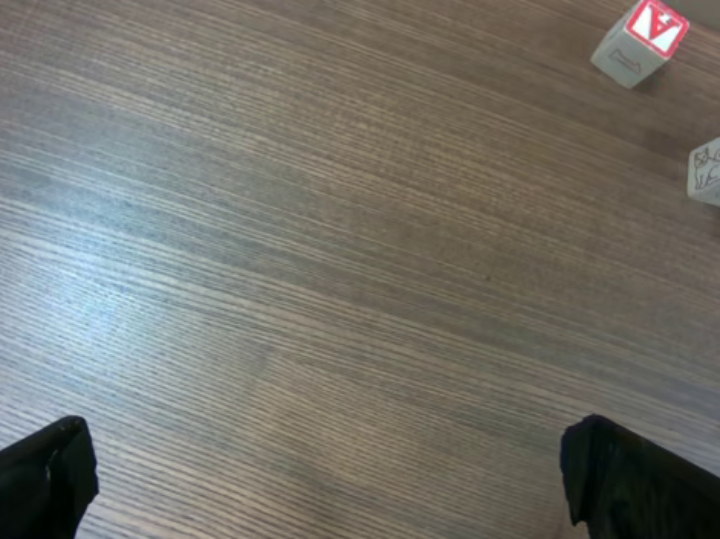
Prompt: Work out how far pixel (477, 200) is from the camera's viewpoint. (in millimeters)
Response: Somewhere near 267 millimeters.

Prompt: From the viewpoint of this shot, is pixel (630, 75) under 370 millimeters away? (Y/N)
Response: Y

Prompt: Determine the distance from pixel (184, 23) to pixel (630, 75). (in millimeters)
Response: Around 251 millimeters, point to point.

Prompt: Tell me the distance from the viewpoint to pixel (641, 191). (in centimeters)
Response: It's roughly 28.4 centimeters from the lens.

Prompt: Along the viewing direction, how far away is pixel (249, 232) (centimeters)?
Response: About 24.4 centimeters from the camera.

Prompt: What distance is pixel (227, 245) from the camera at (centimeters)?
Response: Pixel (227, 245) sits about 24.1 centimeters away.

